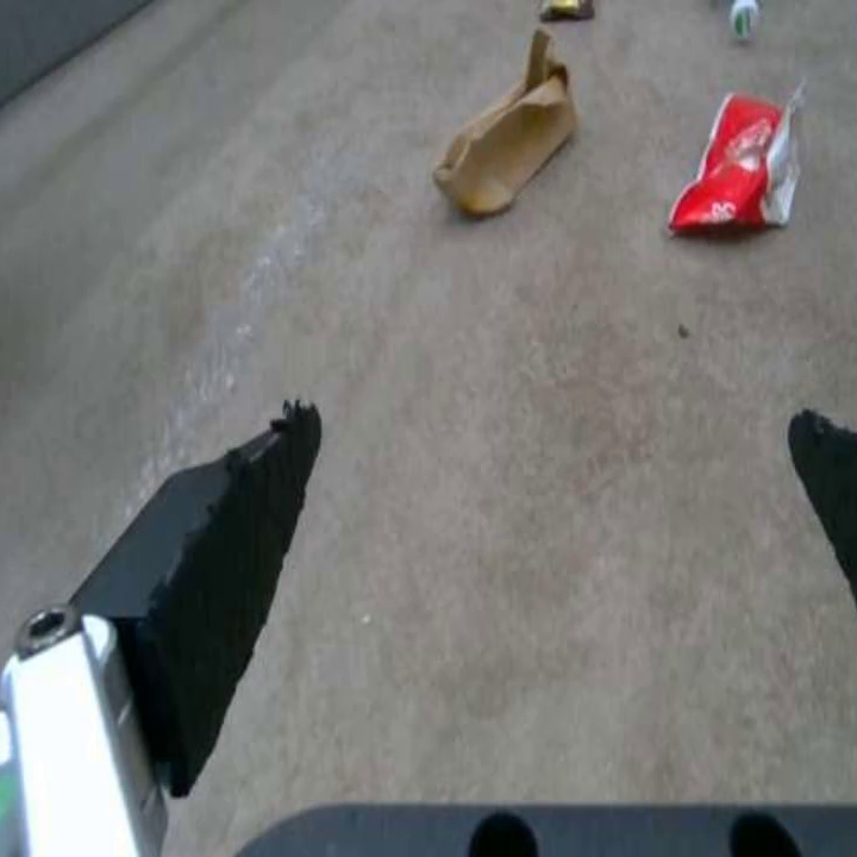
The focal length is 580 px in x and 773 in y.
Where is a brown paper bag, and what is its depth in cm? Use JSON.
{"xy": [507, 144], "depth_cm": 55.1}
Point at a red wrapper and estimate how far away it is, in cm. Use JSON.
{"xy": [745, 182], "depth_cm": 49.3}
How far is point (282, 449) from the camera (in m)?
0.11
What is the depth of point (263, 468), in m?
0.10
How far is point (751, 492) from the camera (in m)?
0.38
